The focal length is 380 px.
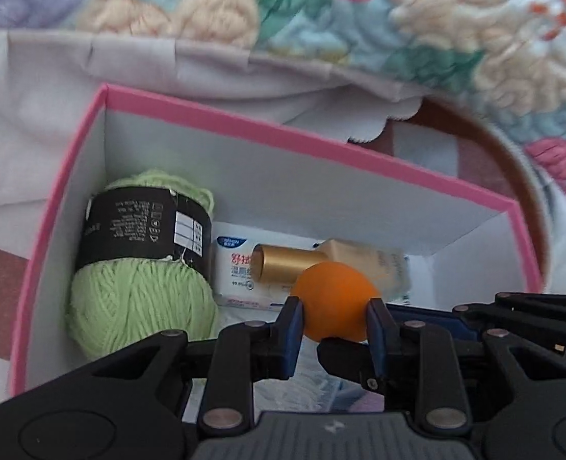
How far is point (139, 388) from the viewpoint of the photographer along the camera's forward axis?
0.228 feet

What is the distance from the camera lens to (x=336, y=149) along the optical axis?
0.200 m

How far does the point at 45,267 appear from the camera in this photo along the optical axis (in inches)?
5.13

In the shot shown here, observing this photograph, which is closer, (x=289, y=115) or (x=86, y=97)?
(x=86, y=97)

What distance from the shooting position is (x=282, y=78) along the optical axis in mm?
233

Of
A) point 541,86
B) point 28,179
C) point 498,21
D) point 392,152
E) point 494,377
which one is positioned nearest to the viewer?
point 494,377

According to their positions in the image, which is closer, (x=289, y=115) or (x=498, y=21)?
(x=498, y=21)

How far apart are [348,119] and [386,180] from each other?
79 mm

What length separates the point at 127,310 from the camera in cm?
15.8

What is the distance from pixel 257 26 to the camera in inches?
7.62

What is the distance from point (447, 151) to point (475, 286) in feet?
0.371

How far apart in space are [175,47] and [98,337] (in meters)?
0.156

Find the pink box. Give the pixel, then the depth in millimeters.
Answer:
(278, 137), 192 millimeters

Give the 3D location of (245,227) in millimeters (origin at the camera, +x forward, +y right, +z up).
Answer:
(267, -26, 2)

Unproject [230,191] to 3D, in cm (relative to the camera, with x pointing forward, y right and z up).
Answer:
(23.2, -3.2, 2.3)

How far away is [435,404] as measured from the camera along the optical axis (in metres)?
0.062

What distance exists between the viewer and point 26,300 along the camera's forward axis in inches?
4.41

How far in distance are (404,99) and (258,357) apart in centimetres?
22.0
